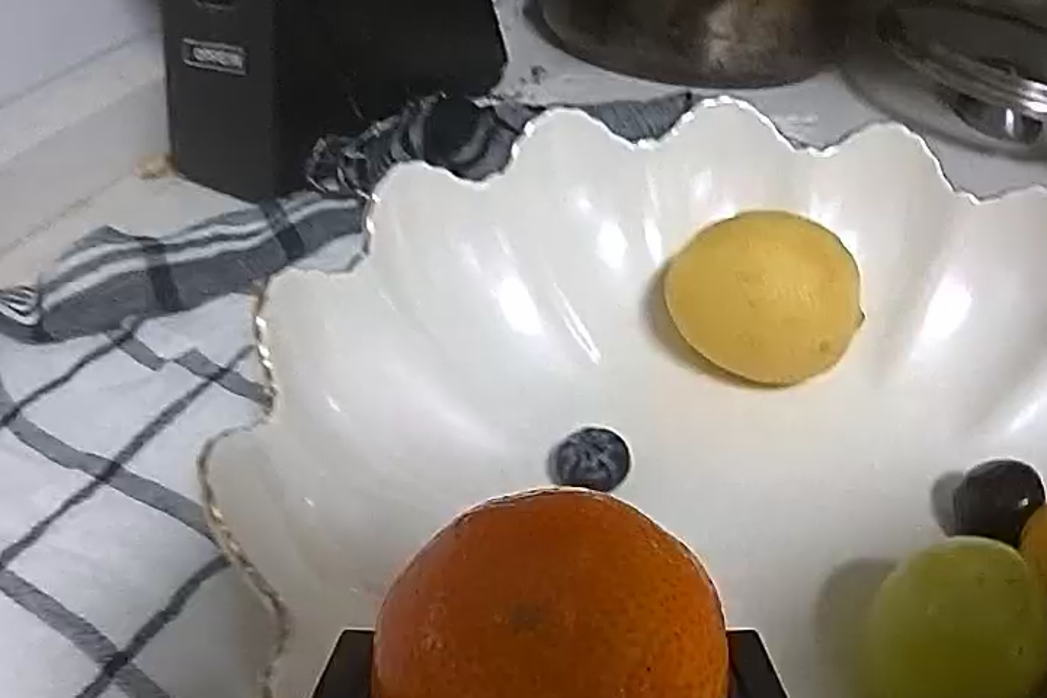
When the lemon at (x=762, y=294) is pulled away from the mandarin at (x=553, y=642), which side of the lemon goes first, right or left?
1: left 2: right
2

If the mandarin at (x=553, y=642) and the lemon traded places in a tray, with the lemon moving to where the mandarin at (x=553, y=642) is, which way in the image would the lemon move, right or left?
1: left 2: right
1

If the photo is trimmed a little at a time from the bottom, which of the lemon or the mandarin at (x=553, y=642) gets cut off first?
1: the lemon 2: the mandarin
2

